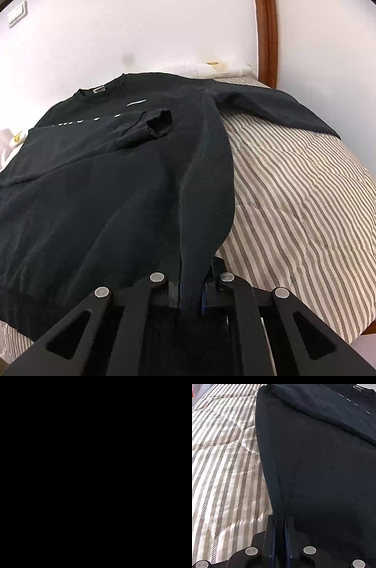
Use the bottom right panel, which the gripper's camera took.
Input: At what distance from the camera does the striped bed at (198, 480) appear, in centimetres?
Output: 14.4 cm from the camera.
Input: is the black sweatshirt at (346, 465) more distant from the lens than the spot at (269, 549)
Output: Yes
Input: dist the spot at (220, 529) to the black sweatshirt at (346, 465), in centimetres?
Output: Straight line: 16.2 cm.
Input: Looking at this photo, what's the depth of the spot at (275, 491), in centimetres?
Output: I'd say 13.7 cm.
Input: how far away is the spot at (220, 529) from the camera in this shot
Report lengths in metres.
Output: About 0.121 m.
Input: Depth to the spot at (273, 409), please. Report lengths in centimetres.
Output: The depth is 23.5 cm.
